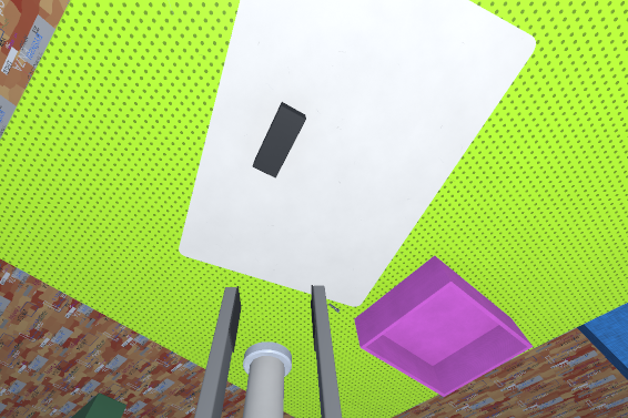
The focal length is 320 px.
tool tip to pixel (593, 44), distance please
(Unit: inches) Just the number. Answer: 17.4
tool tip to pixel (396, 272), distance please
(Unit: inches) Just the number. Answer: 15.3
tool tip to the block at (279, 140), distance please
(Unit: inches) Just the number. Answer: 10.1
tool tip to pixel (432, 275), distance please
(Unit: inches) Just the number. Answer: 14.9
